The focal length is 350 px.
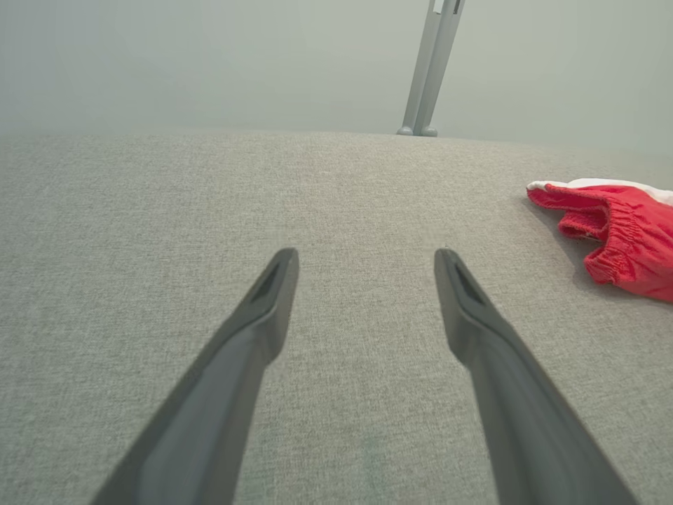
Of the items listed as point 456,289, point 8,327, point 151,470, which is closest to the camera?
point 151,470

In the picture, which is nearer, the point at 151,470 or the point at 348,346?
the point at 151,470

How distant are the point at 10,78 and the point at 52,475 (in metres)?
0.653

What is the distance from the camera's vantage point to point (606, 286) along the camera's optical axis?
234 millimetres

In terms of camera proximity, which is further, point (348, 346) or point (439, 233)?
point (439, 233)

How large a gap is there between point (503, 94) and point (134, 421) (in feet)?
2.654

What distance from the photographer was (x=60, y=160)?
0.284 metres

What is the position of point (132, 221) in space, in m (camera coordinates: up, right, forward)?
(0.021, -0.136, 0.236)

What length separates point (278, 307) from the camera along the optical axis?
0.089 m

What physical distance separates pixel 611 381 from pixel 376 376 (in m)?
0.137

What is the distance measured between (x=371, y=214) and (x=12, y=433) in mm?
228

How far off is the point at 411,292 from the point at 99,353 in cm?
16.8

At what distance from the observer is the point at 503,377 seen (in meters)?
0.070

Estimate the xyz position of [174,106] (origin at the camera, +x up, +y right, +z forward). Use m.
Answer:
(0.253, -0.281, 0.601)

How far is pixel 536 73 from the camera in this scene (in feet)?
2.203

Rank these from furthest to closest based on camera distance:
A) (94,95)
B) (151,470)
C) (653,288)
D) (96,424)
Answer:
(94,95) → (653,288) → (96,424) → (151,470)

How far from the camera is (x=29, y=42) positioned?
0.492 metres

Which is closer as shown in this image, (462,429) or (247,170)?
(462,429)

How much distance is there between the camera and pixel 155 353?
172 millimetres

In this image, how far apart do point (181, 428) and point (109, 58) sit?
659mm

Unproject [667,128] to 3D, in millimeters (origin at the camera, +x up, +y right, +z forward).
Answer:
(335, 890, 836)

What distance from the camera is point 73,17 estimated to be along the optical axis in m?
0.483

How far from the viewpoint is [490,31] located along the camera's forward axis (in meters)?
0.600
